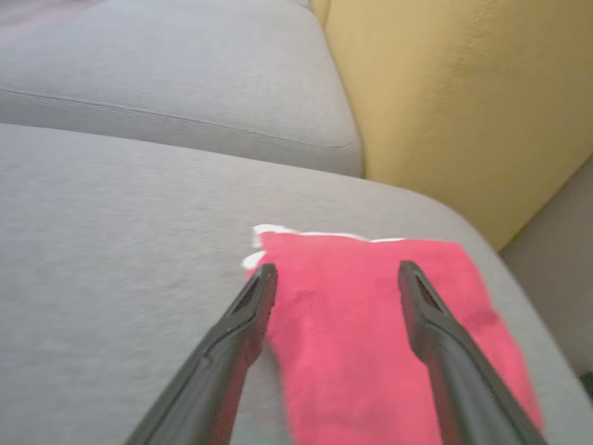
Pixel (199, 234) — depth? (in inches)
8.8 in

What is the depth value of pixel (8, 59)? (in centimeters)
44.9 cm

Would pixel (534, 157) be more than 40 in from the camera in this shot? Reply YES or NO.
NO

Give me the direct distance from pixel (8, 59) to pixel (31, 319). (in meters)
0.473 m

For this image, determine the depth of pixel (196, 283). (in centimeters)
18.9 cm

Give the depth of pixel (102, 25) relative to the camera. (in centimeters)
58.4 cm

